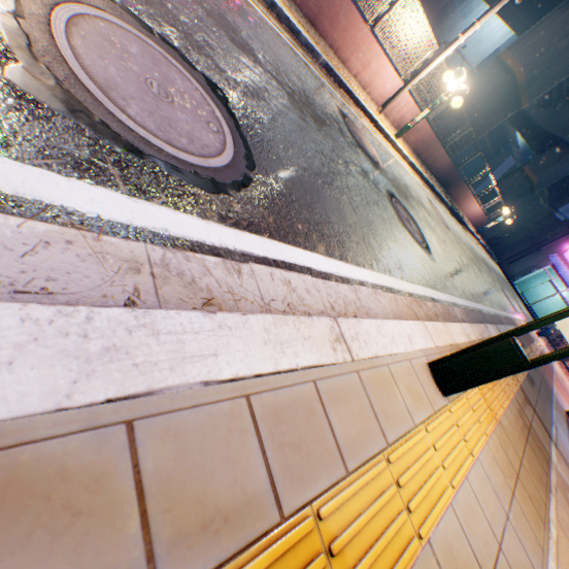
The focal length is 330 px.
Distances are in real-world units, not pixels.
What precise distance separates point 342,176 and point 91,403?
3.87 metres

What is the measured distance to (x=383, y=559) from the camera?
1010mm

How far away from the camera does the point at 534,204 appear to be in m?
51.2

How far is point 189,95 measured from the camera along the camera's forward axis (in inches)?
84.4

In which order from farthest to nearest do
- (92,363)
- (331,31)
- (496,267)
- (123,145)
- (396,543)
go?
(496,267) > (331,31) > (123,145) > (396,543) > (92,363)

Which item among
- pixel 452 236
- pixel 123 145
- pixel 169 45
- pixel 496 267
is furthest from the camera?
pixel 496 267

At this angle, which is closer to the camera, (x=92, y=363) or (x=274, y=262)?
(x=92, y=363)

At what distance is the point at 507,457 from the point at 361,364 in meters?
1.89

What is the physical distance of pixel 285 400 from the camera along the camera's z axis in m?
1.06

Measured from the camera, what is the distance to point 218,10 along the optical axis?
368 centimetres

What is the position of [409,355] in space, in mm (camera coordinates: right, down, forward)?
(791, 448, 2064)

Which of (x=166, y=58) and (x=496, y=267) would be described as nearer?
(x=166, y=58)

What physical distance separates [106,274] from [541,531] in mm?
3111

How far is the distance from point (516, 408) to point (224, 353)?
4.02 metres

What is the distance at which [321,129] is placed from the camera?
4475mm

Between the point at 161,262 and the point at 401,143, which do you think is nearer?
the point at 161,262

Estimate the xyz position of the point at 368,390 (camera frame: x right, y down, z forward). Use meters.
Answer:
(0.38, 0.48, 1.47)

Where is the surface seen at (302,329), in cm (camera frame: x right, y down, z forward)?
(7, 18, 134)

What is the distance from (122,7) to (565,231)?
1371 inches

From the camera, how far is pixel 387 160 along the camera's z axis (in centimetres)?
818

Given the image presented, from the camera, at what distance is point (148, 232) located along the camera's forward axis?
1.30m

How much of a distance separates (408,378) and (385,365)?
0.25m

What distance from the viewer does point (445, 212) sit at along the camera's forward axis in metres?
14.2
